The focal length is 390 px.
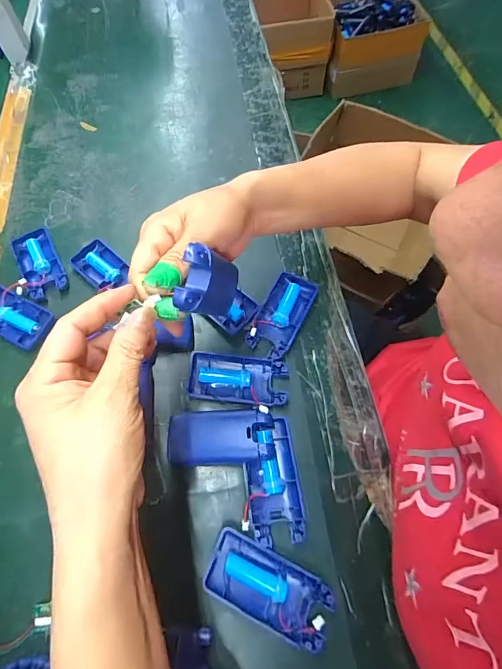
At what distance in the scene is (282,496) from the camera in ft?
1.19

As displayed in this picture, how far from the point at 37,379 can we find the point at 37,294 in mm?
249

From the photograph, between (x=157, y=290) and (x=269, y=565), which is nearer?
(x=157, y=290)

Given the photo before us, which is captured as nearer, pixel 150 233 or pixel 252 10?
pixel 150 233

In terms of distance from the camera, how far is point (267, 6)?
1276 mm

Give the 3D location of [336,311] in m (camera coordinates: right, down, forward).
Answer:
(0.088, -0.030, 0.426)

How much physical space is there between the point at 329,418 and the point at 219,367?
0.366 ft

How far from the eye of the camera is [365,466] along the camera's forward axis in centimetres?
37.8

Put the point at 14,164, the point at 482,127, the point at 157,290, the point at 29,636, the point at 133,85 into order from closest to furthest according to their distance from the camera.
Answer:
1. the point at 157,290
2. the point at 29,636
3. the point at 14,164
4. the point at 133,85
5. the point at 482,127

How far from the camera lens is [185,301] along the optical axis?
0.754 feet

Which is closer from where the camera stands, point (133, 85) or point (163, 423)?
point (163, 423)

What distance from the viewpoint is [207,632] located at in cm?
31.8

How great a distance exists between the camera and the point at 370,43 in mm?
1212

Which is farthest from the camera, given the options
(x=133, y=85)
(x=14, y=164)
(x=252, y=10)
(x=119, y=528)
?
(x=252, y=10)

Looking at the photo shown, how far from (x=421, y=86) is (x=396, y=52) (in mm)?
178

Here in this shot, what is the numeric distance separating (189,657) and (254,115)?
0.57 metres

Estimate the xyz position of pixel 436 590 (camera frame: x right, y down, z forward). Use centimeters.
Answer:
(9.9, 13.7, 25.5)

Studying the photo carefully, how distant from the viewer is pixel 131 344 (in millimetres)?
230

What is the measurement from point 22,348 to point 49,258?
107 millimetres

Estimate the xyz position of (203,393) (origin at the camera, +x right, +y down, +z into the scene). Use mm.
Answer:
(-48, 51, 379)

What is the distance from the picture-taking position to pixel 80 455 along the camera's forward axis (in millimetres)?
198

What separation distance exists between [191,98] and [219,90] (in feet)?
0.15

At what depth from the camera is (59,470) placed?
0.643 feet
